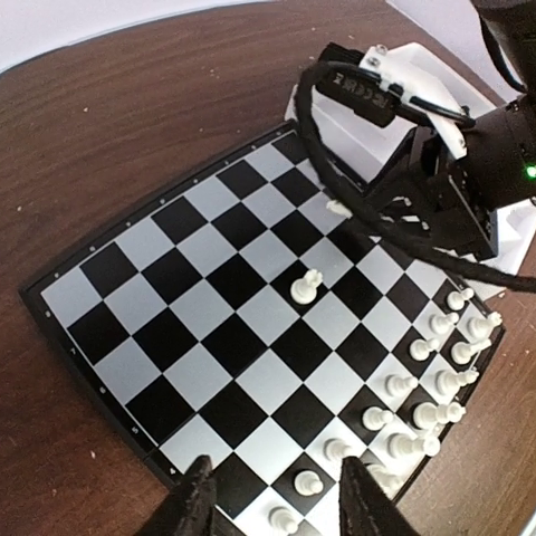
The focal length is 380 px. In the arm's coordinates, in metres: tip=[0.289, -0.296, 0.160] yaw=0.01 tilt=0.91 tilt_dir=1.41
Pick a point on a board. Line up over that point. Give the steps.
Board: pixel (169, 312)
Spot straight below the gripper: (229, 462)
Gap right in the picture ≈ -0.045 m
Gap up in the picture ≈ 0.092 m
Picture right, in the arm's axes = (cos(yaw), sin(yaw)) = (cos(0.01), sin(0.01)) = (1.000, 0.010)
Picture up, in the arm's axes = (-sin(yaw), cos(yaw)) = (-0.010, 1.000)
Move = gap right × picture right + gap up × picture up = -0.045 × (1.000, 0.010) + 0.092 × (-0.010, 1.000) = (-0.046, 0.092) m
New position = tip + move = (0.289, -0.296) + (-0.046, 0.092) = (0.243, -0.204) m
Length of the move = √((-0.046)² + 0.092²) = 0.103 m
Lined up to begin with (within 0.02 m)? 0.103 ≥ 0.02, so no
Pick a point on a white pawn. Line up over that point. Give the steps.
White pawn: pixel (303, 290)
Spot straight below the gripper: (229, 462)
Gap right in the picture ≈ 0.043 m
Gap up in the picture ≈ 0.113 m
Picture right, in the arm's axes = (cos(yaw), sin(yaw)) = (cos(0.01), sin(0.01)) = (1.000, 0.010)
Picture up, in the arm's axes = (-sin(yaw), cos(yaw)) = (-0.010, 1.000)
Move = gap right × picture right + gap up × picture up = 0.043 × (1.000, 0.010) + 0.113 × (-0.010, 1.000) = (0.042, 0.113) m
New position = tip + move = (0.289, -0.296) + (0.042, 0.113) = (0.331, -0.183) m
Length of the move = √(0.042² + 0.113²) = 0.121 m
Lined up to begin with (within 0.02 m)? 0.121 ≥ 0.02, so no
